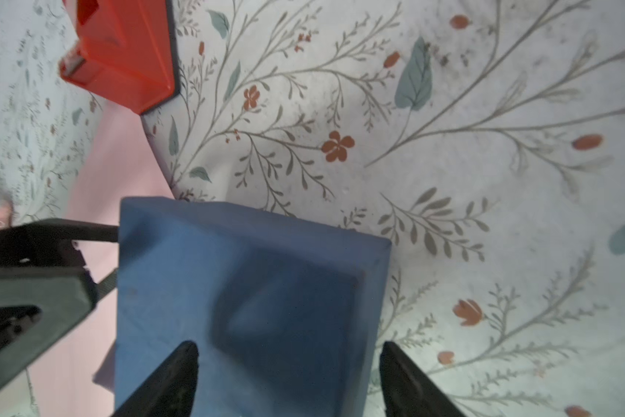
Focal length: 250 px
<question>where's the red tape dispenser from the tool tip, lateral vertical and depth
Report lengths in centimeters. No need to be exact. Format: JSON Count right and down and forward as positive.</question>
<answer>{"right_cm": -12, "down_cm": -10, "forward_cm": 14}</answer>
